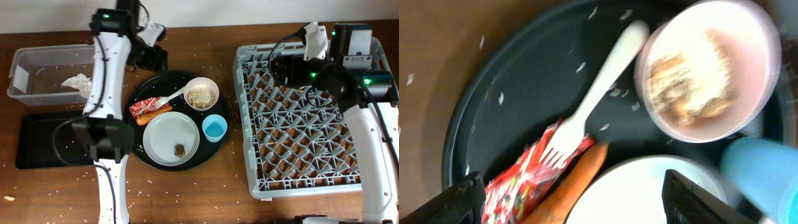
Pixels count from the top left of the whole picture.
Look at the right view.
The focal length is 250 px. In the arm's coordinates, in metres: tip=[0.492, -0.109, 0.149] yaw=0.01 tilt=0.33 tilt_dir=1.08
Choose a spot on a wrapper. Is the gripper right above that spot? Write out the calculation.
Wrapper: pixel (524, 187)
Where the gripper would land: (549, 104)
Gap right in the image ≈ -0.026 m
Gap up in the image ≈ -0.081 m
Image right, in the arm's axes = (cos(yaw), sin(yaw)) = (cos(0.01), sin(0.01)) = (1.000, 0.010)
Image up, in the arm's axes = (-sin(yaw), cos(yaw)) = (-0.010, 1.000)
Move = gap right · image right + gap up · image up = -0.026 · (1.000, 0.010) + (-0.081) · (-0.010, 1.000) = (-0.025, -0.081) m
Target = tip + move = (0.492, -0.109) + (-0.025, -0.081) = (0.467, -0.190) m
Distance to move = √((-0.025)² + (-0.081)²) = 0.085 m
Lined up (within 0.02 m)? 0.085 ≥ 0.02, so no
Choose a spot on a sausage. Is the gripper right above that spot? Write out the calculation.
Sausage: pixel (571, 187)
Where the gripper would land: (549, 104)
Gap right in the image ≈ 0.019 m
Gap up in the image ≈ -0.079 m
Image right, in the arm's axes = (cos(yaw), sin(yaw)) = (cos(0.01), sin(0.01)) = (1.000, 0.010)
Image up, in the arm's axes = (-sin(yaw), cos(yaw)) = (-0.010, 1.000)
Move = gap right · image right + gap up · image up = 0.019 · (1.000, 0.010) + (-0.079) · (-0.010, 1.000) = (0.020, -0.079) m
Target = tip + move = (0.492, -0.109) + (0.020, -0.079) = (0.512, -0.188) m
Distance to move = √(0.020² + (-0.079)²) = 0.081 m
Lined up (within 0.02 m)? 0.081 ≥ 0.02, so no
